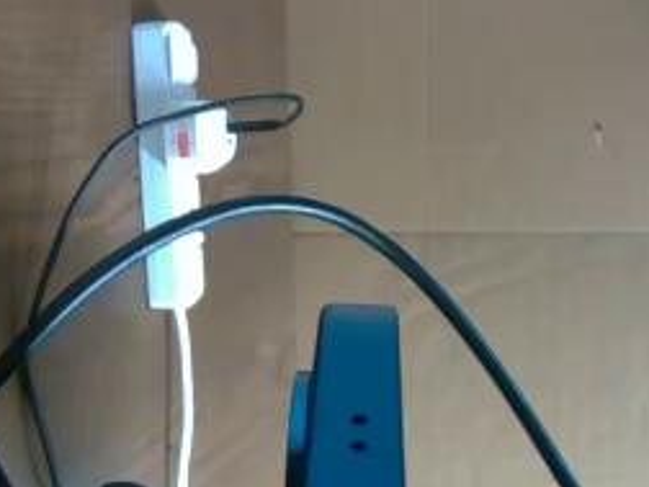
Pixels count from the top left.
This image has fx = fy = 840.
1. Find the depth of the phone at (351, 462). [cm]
8.7 cm.
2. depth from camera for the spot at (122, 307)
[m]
0.576 m.
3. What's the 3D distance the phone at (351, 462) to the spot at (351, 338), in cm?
2.3 cm.
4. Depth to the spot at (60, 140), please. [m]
0.496 m.
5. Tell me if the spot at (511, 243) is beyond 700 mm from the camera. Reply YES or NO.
YES.
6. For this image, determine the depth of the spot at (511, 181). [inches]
37.5 in.
